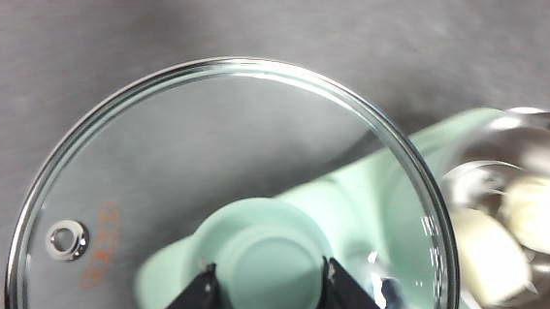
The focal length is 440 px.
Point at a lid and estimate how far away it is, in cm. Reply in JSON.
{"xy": [251, 168], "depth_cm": 39.5}
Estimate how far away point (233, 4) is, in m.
0.436
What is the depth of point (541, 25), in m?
0.481
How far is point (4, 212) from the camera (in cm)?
36.9
